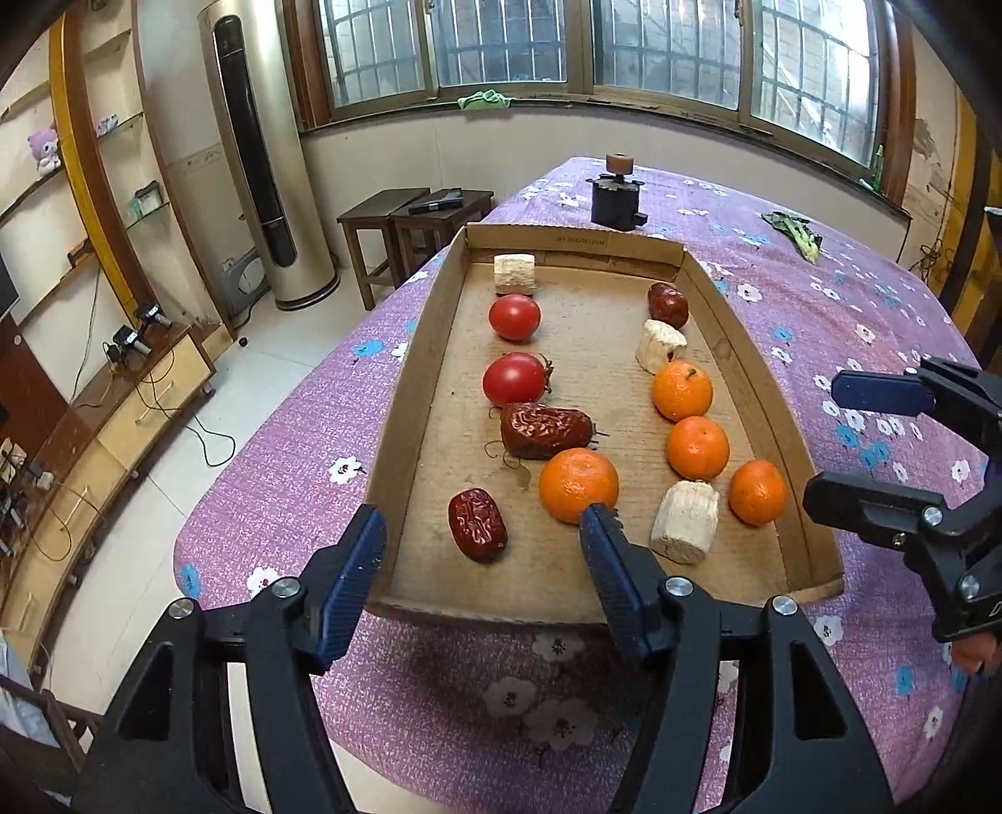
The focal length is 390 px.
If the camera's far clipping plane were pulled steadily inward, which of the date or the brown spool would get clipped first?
the brown spool
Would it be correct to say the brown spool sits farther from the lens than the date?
yes
